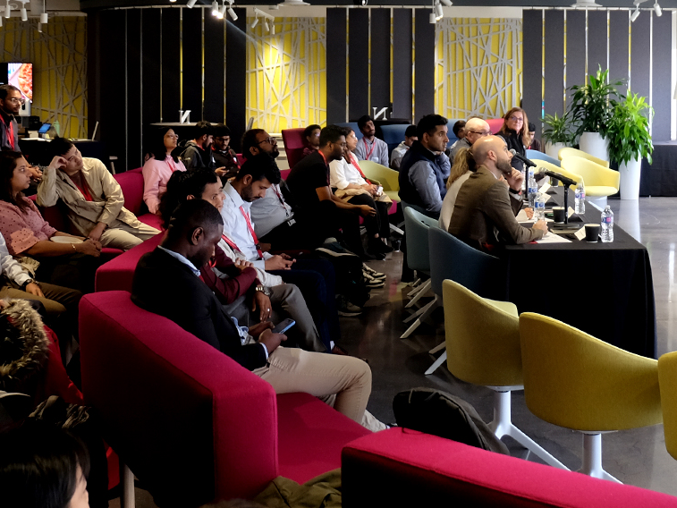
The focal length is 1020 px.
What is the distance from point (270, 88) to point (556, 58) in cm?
489

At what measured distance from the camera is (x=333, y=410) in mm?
3419

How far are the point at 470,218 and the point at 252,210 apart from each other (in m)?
1.96

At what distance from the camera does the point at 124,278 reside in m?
4.24

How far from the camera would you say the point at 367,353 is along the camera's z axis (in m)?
5.74

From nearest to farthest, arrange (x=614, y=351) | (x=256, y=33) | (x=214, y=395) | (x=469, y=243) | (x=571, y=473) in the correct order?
(x=571, y=473) < (x=214, y=395) < (x=614, y=351) < (x=469, y=243) < (x=256, y=33)

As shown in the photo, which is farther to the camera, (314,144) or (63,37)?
(63,37)

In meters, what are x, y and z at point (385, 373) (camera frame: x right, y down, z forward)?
(0.24, 0.62, 5.32)

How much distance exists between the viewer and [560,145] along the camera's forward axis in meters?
15.5

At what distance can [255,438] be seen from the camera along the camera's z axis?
101 inches

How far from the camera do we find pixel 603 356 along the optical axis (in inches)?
127

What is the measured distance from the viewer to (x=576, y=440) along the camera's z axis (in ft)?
13.7

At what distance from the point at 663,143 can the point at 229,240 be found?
10197 millimetres

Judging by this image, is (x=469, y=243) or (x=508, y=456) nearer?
(x=508, y=456)

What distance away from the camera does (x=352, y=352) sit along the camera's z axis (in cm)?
576

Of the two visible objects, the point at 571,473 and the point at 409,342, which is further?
the point at 409,342

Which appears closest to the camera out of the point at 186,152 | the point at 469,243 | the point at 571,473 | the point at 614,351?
the point at 571,473

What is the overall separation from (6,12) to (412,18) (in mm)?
6752

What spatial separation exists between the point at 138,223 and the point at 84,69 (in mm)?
13986

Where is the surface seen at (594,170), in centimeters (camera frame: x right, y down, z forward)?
(260, -85, 1026)

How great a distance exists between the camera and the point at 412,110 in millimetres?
16895

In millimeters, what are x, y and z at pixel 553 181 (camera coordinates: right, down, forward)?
(1867, -634, 8777)

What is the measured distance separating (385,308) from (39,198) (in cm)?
236
